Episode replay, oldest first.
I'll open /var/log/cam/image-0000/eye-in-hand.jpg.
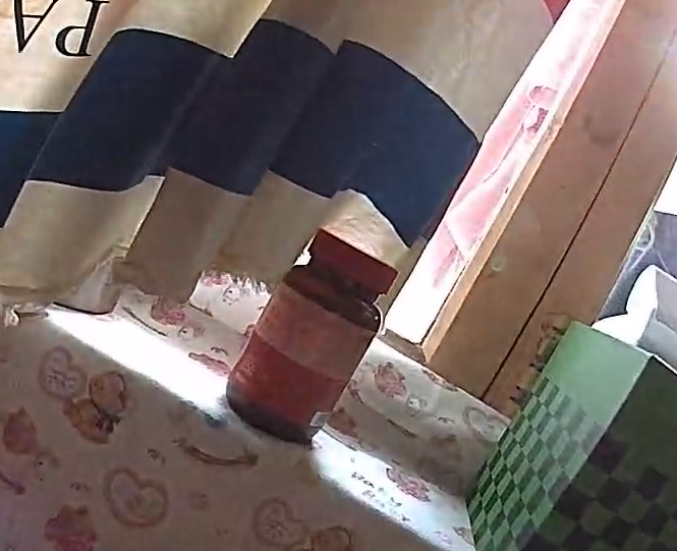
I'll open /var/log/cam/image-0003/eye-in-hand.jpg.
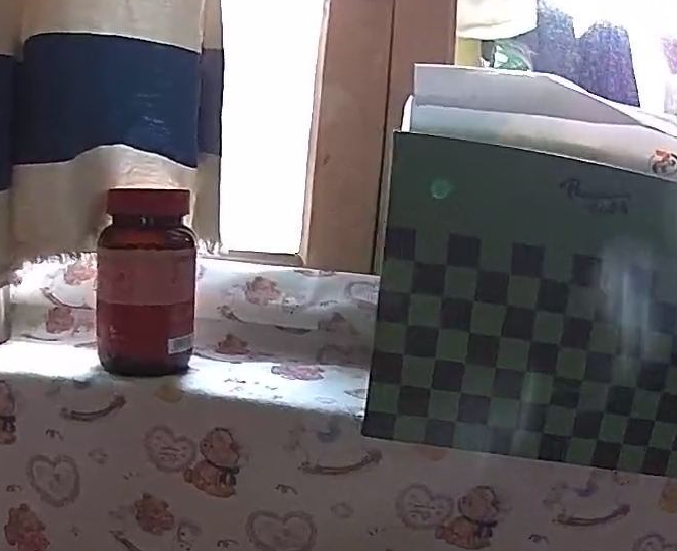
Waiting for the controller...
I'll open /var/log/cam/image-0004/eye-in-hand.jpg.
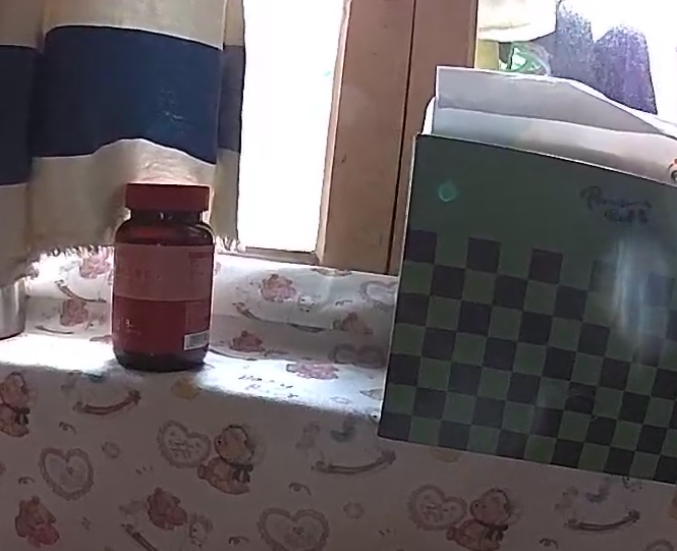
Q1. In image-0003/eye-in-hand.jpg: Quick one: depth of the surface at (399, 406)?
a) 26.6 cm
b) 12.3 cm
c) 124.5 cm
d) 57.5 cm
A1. a) 26.6 cm

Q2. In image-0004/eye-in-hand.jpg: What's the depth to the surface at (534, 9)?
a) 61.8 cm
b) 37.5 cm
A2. a) 61.8 cm

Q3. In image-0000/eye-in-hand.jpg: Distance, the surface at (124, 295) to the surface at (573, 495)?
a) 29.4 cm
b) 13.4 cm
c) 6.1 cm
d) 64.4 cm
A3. a) 29.4 cm

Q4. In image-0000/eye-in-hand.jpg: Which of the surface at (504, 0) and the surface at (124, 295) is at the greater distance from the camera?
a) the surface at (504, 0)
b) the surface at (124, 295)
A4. b) the surface at (124, 295)

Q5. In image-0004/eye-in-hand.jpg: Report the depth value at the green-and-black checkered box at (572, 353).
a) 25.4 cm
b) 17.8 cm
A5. a) 25.4 cm

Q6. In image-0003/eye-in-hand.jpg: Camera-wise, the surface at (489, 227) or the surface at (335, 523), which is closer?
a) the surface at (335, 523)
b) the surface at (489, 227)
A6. b) the surface at (489, 227)

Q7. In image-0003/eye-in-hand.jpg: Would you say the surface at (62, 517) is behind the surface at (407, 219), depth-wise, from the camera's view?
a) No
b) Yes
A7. b) Yes

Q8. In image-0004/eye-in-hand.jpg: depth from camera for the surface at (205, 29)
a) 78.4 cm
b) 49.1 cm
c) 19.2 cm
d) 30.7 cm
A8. d) 30.7 cm

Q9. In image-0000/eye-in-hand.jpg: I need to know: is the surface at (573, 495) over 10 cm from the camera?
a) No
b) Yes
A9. b) Yes

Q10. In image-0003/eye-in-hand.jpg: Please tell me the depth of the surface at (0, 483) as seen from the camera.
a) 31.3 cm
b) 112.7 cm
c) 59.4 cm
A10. a) 31.3 cm

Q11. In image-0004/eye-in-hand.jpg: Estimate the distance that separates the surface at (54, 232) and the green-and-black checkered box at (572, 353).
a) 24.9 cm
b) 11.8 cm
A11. a) 24.9 cm

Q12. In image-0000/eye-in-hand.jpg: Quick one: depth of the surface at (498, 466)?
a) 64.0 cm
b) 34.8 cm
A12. b) 34.8 cm

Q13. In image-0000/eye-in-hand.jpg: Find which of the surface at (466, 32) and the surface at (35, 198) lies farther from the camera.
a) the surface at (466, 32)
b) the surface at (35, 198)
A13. a) the surface at (466, 32)

